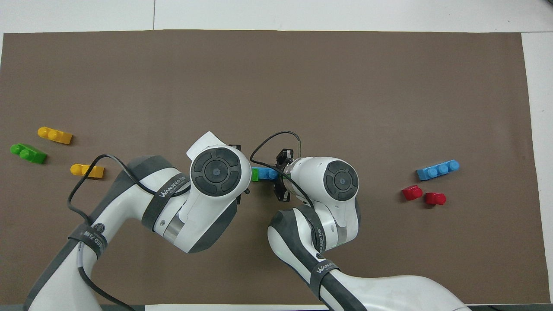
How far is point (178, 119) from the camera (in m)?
0.875
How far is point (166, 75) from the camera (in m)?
0.883
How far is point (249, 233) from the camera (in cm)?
83.6
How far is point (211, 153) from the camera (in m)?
0.414
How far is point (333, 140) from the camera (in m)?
0.862
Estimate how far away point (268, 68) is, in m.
0.888
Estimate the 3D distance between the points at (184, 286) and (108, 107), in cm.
56.3
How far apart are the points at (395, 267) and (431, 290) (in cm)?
47.3
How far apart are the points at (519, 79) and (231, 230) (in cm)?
95.8
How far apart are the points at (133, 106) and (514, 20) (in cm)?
118.7
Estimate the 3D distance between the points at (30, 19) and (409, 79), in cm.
117.7
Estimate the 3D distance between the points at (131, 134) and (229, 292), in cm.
53.0
